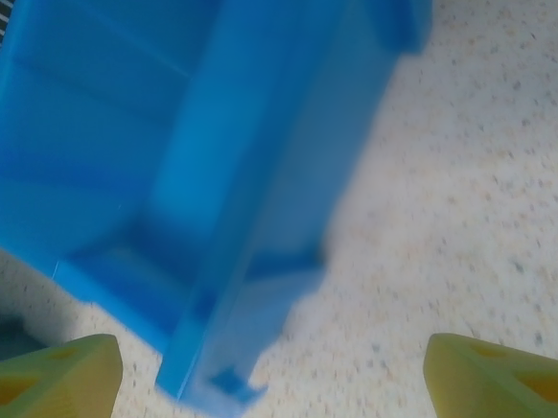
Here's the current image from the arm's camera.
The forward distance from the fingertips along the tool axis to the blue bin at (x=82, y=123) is 5.3 inches.
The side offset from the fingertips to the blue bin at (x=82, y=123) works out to 4.0 inches to the left.
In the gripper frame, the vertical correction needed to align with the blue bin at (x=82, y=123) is 1.0 inches up.
